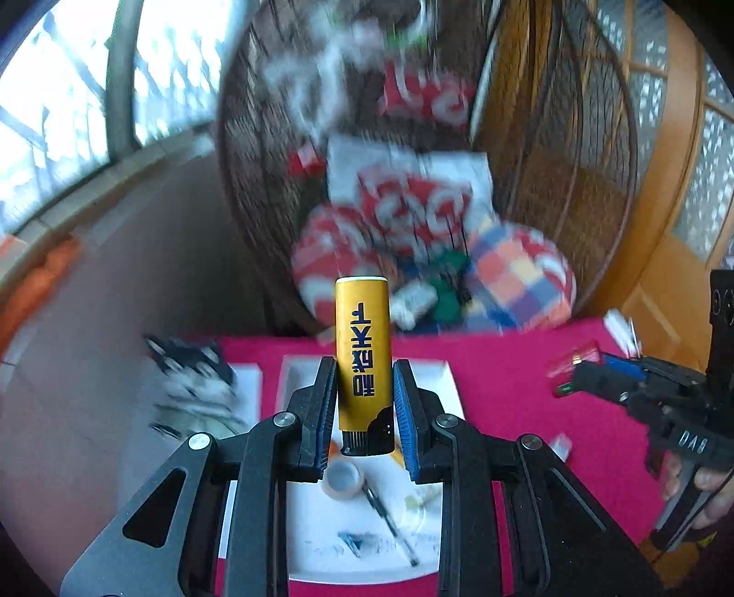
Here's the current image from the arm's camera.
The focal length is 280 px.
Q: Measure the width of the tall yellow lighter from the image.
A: It measures about 2.2 centimeters.
